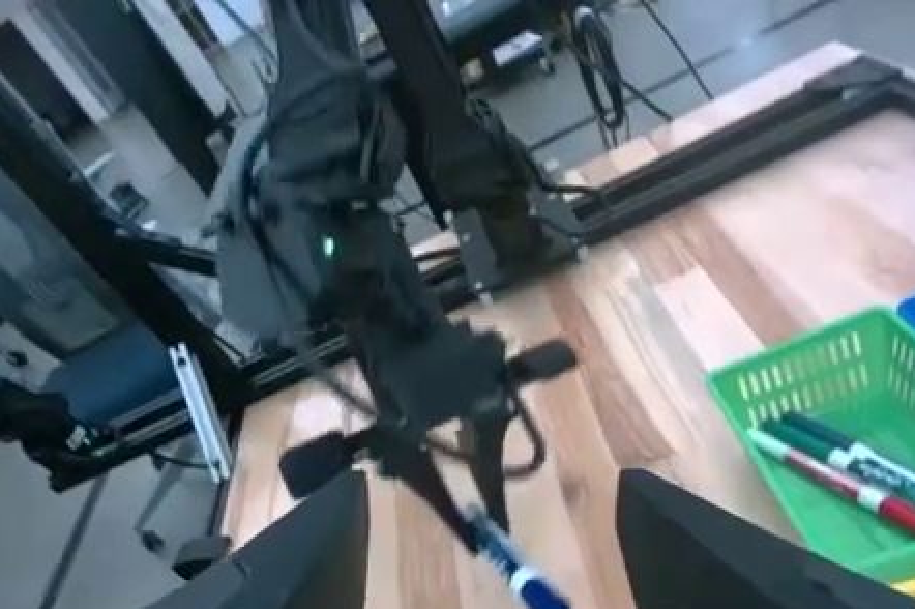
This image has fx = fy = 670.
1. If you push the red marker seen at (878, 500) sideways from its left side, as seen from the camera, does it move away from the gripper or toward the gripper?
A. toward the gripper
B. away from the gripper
B. away from the gripper
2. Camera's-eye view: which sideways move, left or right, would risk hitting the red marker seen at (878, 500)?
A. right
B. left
A. right
